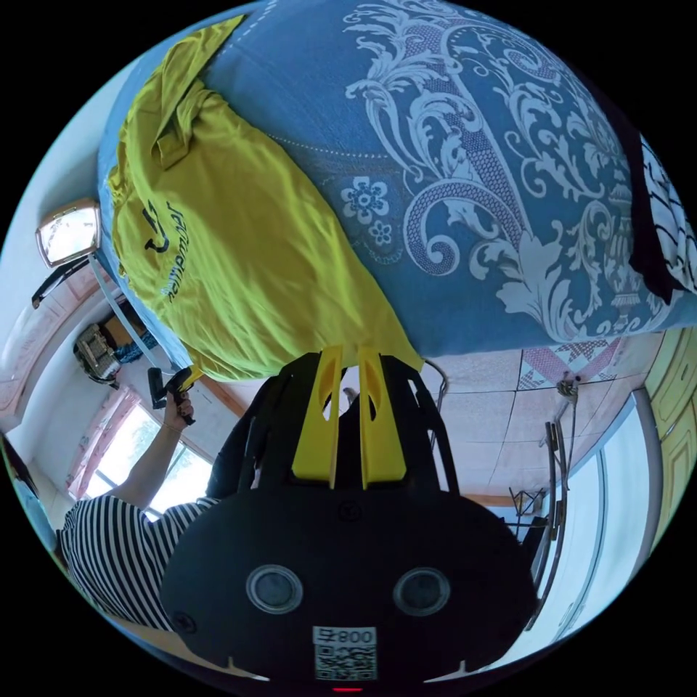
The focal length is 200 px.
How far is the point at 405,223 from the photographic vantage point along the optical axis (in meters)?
0.15

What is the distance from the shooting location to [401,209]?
0.471 feet

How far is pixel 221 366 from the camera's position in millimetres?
534

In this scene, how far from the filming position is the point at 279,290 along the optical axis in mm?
247

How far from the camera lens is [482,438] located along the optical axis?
50.77 inches

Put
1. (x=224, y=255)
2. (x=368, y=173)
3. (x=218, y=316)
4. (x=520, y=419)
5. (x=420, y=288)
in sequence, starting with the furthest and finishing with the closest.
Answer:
(x=520, y=419) → (x=218, y=316) → (x=224, y=255) → (x=420, y=288) → (x=368, y=173)

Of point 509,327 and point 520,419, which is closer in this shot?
point 509,327

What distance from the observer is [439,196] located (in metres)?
0.12

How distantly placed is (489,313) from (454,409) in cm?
124.0

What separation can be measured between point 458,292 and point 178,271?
1.715ft

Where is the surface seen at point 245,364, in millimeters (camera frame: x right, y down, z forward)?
(-258, 29, 447)

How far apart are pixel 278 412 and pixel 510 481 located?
2822mm

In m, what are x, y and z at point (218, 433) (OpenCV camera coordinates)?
(-2.478, 1.495, 3.093)

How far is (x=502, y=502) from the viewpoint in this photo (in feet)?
6.19

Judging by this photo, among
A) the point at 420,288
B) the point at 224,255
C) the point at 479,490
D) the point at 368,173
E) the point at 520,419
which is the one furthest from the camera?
the point at 479,490

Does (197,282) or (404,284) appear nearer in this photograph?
(404,284)

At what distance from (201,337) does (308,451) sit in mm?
585

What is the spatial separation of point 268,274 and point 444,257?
205mm

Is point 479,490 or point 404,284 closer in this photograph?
point 404,284

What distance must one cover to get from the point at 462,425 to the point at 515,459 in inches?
32.26

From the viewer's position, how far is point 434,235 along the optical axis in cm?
14.7

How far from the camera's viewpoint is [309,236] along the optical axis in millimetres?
185

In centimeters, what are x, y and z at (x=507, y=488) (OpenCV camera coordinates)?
(199.1, 173.9, 176.1)
